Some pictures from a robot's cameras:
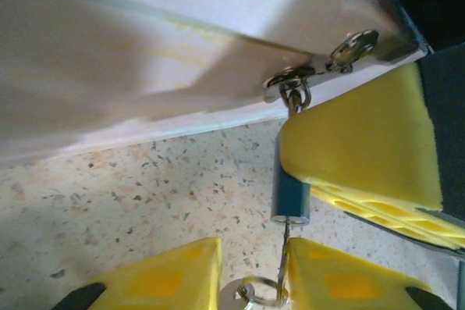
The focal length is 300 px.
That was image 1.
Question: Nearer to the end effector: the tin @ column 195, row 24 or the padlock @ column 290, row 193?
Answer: padlock

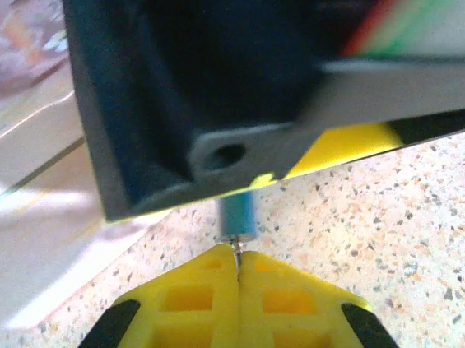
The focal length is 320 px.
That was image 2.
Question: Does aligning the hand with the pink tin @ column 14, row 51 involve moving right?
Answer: No

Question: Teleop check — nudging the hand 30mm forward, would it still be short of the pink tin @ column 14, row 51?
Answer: Yes

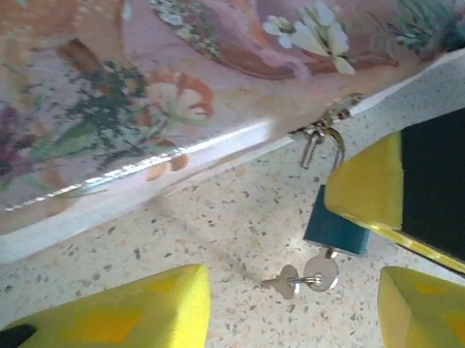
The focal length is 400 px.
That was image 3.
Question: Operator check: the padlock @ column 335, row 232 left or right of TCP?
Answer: right

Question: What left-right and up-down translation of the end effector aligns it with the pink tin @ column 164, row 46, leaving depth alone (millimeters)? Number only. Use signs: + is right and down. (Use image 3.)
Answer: [-35, -46]

